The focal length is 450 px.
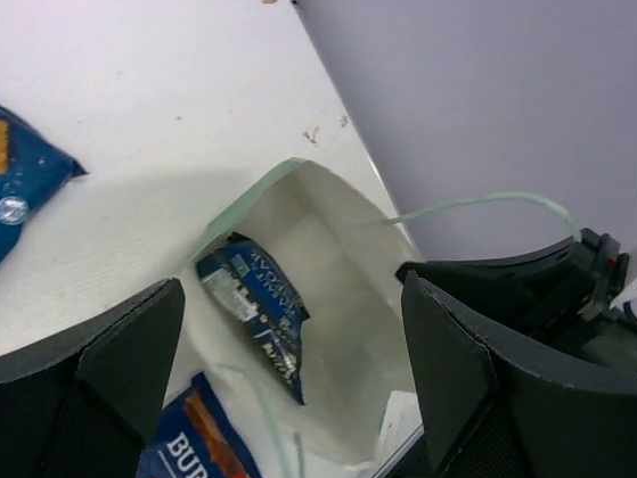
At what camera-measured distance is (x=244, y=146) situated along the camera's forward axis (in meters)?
0.596

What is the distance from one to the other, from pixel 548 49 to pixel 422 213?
305mm

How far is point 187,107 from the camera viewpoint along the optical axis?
1.844 feet

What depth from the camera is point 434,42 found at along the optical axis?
647mm

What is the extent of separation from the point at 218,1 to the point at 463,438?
697 mm

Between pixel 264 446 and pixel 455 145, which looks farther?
pixel 455 145

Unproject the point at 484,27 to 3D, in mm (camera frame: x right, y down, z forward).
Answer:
(223, -283, 593)

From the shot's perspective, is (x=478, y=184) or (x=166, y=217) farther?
(x=478, y=184)

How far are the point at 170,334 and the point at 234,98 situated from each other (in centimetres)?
52.6

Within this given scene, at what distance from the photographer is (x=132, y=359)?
110 mm

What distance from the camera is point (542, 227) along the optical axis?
24.98 inches

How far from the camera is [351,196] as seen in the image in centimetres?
31.1

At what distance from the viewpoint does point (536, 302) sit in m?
0.249

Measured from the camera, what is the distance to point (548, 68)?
0.559 m

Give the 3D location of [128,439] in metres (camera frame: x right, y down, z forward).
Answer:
(-0.046, 0.049, 0.107)

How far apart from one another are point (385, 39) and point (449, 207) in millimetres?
288

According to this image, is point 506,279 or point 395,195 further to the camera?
point 395,195
